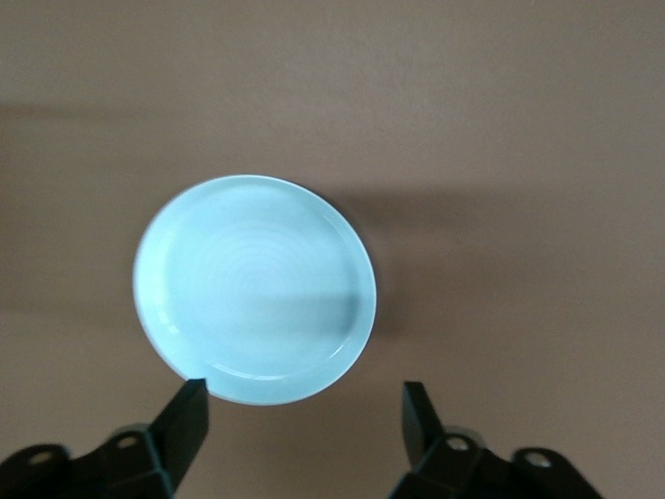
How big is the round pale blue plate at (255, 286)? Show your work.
Real size ~ 19.1 cm
Opposite edges: (134, 290), (375, 290)
Size in pixels = 375 - 134 = 241 px
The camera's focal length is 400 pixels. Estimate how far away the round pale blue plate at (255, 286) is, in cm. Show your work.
Depth = focal length * real size / size in pixels = 400 * 19.1 / 241 = 31.7 cm
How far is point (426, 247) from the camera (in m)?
0.307
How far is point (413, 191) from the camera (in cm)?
29.7
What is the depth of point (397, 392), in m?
0.337
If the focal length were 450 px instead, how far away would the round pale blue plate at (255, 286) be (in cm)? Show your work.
Depth = focal length * real size / size in pixels = 450 * 19.1 / 241 = 35.7 cm
